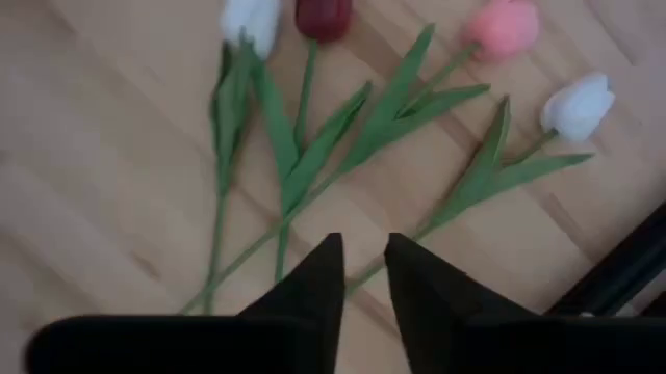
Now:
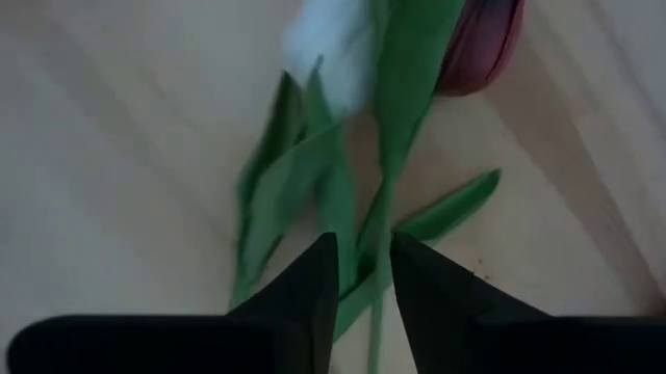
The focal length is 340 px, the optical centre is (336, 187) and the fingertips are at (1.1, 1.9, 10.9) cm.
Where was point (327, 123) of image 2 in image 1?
[257, 62]
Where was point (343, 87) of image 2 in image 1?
[263, 42]
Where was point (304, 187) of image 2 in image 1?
[247, 90]
